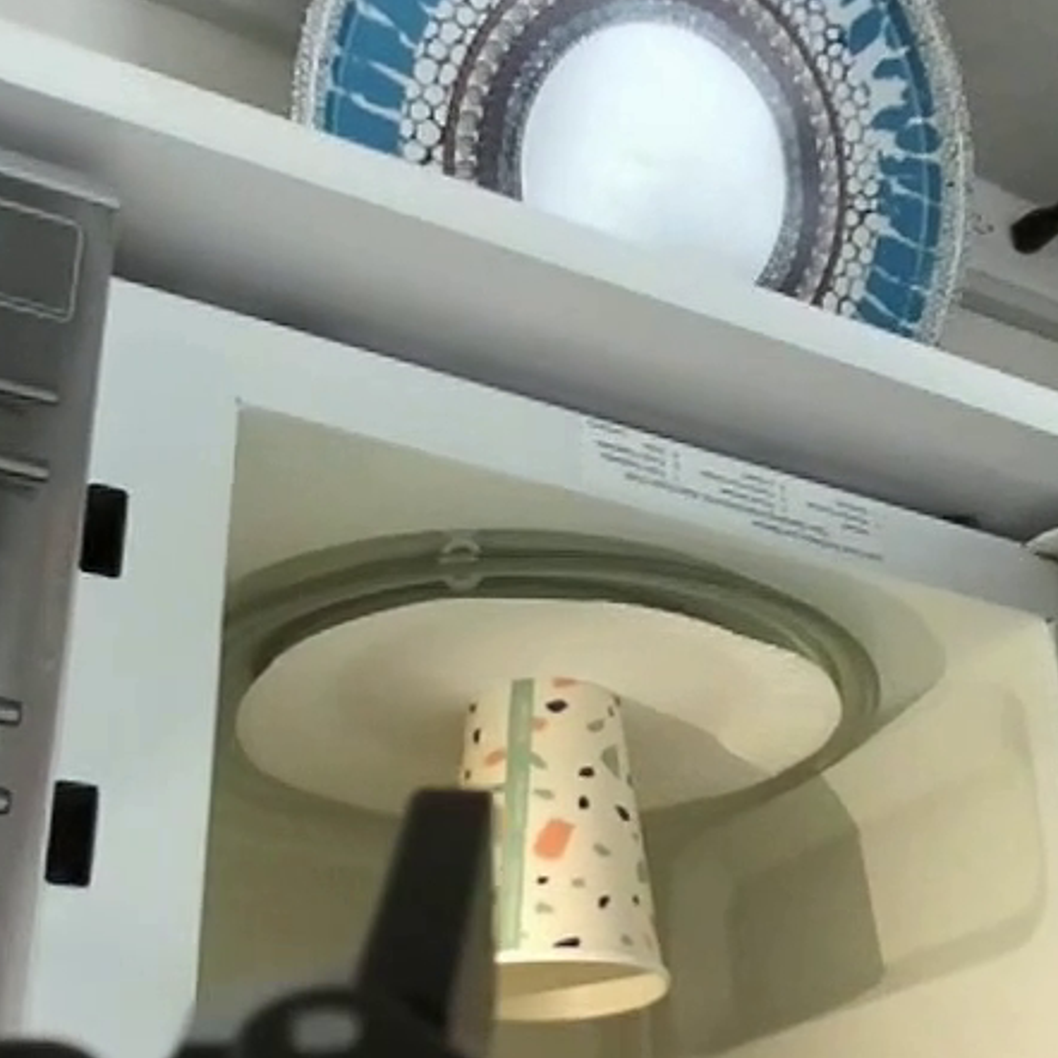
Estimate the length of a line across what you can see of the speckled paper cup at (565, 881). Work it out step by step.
Actual size: about 12.9 cm
Opposite edges: (534, 675), (586, 1021)
Apparent size = sqrt((586 - 534)^2 + (1021 - 675)^2) = 350 px
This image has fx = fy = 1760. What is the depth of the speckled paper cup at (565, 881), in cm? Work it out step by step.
Depth = focal length * actual size / apparent size = 1760 * 12.9 / 350 = 64.9 cm
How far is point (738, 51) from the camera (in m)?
0.996
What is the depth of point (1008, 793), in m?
0.667
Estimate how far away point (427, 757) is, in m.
0.706
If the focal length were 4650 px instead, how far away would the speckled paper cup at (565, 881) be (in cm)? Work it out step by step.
Depth = focal length * actual size / apparent size = 4650 * 12.9 / 350 = 171.4 cm
